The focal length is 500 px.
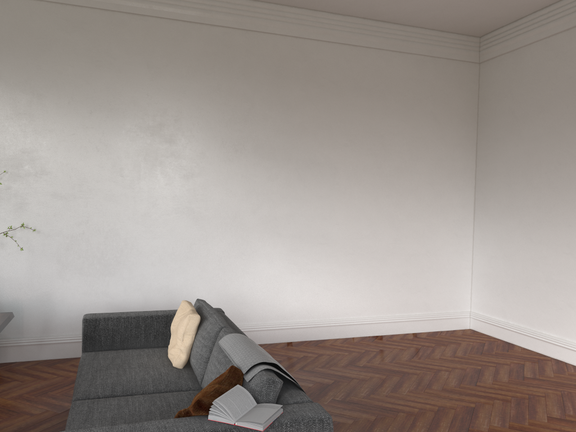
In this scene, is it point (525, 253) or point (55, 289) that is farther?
point (525, 253)

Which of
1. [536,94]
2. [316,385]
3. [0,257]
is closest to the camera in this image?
[316,385]

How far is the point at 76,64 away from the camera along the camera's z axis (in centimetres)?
516

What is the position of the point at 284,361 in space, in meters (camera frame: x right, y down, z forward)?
(-0.04, 1.42, 5.28)

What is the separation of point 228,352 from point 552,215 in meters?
4.39

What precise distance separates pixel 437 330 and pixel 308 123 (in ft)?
10.7

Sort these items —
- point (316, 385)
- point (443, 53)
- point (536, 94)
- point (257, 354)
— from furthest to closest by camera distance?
point (443, 53)
point (536, 94)
point (316, 385)
point (257, 354)

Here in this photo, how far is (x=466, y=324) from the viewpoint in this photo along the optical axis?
22.7 ft

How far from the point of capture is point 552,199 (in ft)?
18.6

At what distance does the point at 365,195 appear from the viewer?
20.8 ft

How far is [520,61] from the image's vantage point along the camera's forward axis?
613 centimetres

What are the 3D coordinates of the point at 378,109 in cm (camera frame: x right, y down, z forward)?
(115, -149, 633)

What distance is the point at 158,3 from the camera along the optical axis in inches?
211

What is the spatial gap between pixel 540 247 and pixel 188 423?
16.3ft

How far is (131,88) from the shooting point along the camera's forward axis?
534 cm

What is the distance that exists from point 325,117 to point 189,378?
12.0 ft

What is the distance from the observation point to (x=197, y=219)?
18.5 feet

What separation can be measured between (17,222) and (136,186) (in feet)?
4.02

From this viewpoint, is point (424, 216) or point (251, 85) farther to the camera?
point (424, 216)

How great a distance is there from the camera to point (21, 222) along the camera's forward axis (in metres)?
5.05

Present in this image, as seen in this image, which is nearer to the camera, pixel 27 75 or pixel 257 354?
pixel 257 354

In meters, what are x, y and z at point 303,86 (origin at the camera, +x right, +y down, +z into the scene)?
(0.19, -1.68, 5.99)

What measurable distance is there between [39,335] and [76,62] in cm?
285
